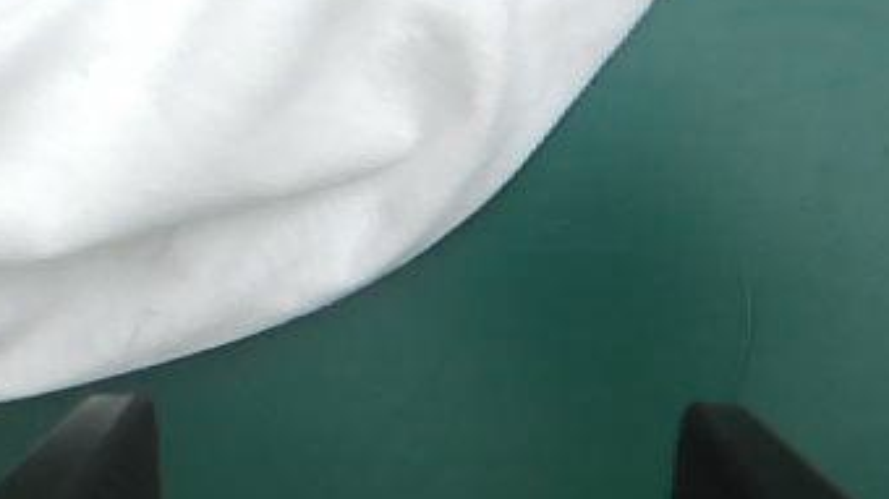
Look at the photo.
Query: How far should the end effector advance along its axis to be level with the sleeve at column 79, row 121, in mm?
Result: 114 mm
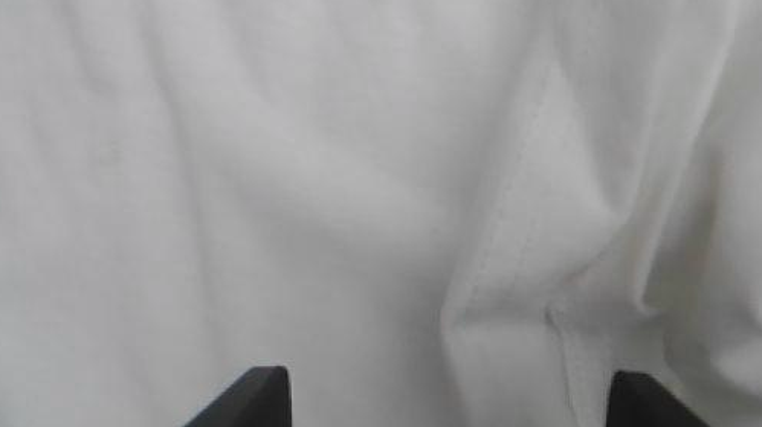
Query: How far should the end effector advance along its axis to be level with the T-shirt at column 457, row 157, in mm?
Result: 46 mm
